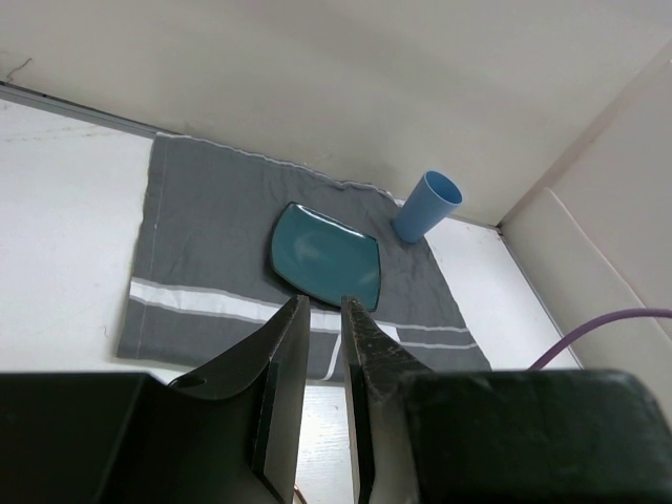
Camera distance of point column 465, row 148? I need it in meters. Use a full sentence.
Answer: The camera sees point column 465, row 148 at a depth of 0.868 metres.
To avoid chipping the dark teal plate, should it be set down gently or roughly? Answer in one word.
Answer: Gently
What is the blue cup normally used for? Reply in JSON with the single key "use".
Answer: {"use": "drinking"}
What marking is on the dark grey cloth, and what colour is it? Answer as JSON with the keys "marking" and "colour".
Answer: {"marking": "stripes", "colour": "white"}
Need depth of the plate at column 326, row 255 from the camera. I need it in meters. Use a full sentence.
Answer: As far as I can tell, the plate at column 326, row 255 is 0.636 metres from the camera.
